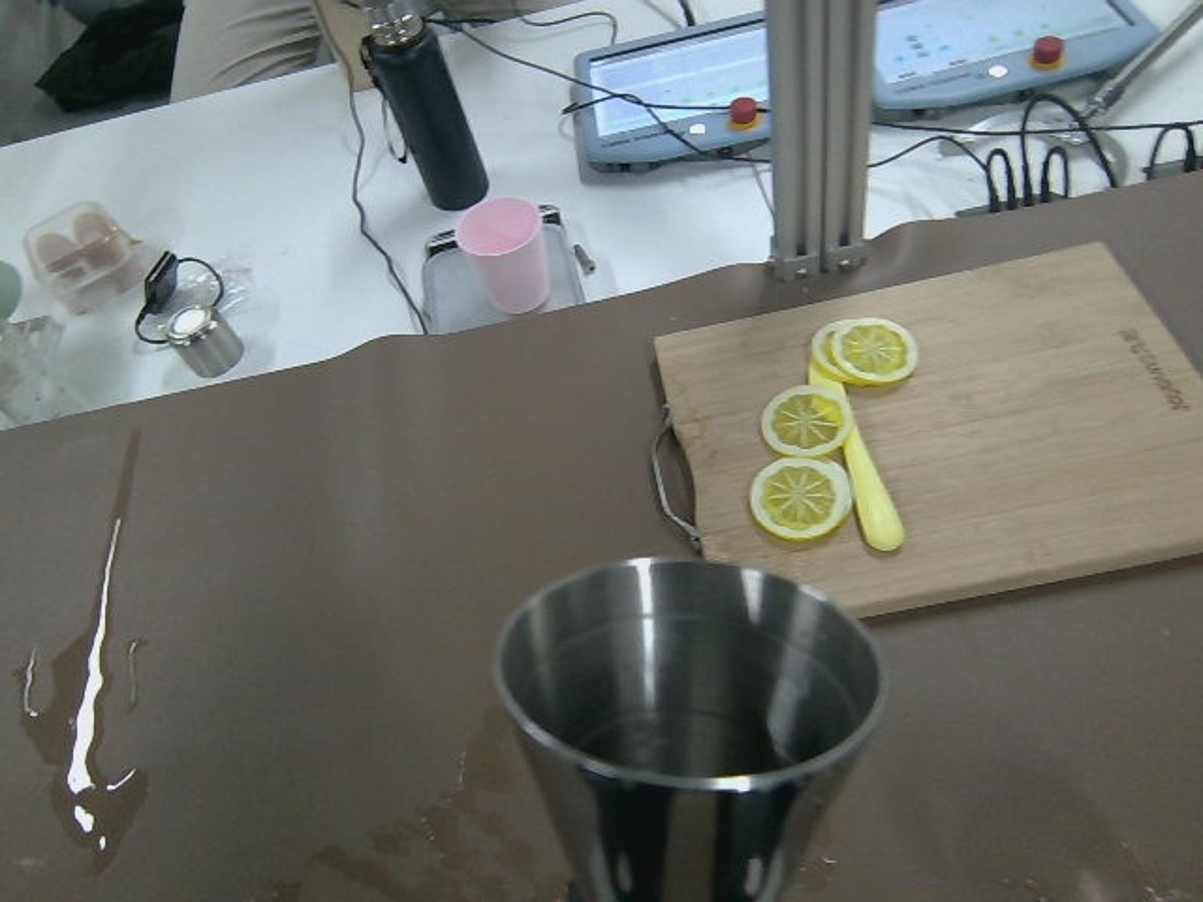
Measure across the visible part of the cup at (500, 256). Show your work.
Actual size ~ 6.2 cm
Edges: (472, 261), (545, 249)
Size in the image = sqrt((545 - 472)**2 + (261 - 249)**2) = 74 px
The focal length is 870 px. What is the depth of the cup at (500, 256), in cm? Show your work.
Distance = focal length * actual size / size in the image = 870 * 6.2 / 74 = 72.9 cm
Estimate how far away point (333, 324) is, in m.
0.897
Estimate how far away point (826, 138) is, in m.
0.571
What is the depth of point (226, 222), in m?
1.036
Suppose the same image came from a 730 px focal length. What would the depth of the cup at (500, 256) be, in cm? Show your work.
Distance = focal length * actual size / size in the image = 730 * 6.2 / 74 = 61.2 cm
